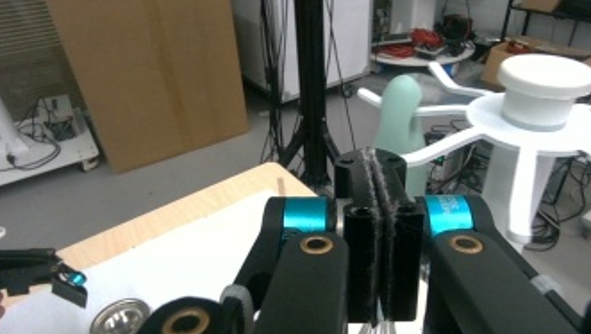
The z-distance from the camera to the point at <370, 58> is 2724 mm.
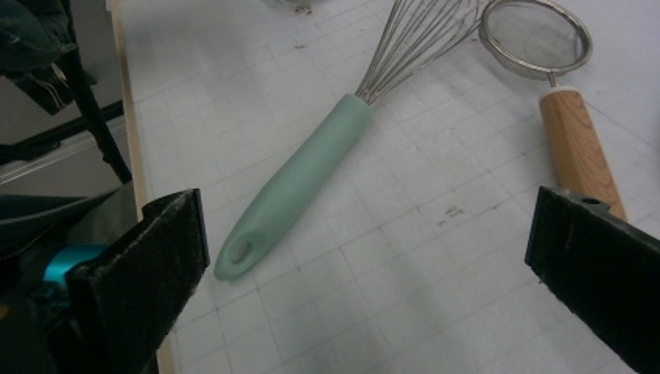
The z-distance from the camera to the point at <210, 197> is 215 mm.
